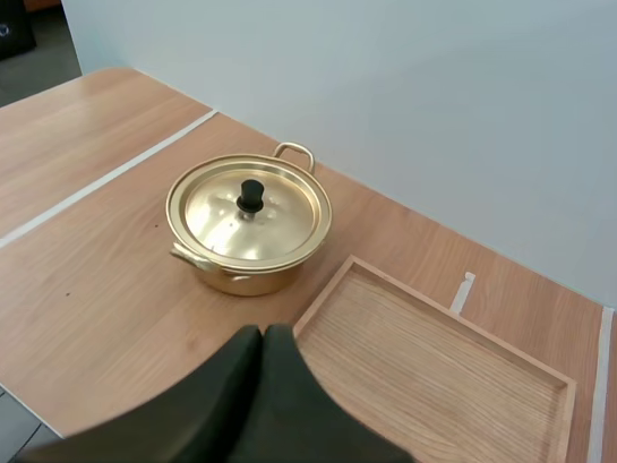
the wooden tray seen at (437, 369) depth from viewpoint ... 17.0 inches
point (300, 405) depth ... 2.9 inches
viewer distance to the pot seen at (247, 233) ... 16.8 inches
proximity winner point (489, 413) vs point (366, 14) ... point (489, 413)
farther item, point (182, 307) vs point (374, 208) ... point (374, 208)
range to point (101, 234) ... 19.4 inches
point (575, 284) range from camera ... 21.0 inches
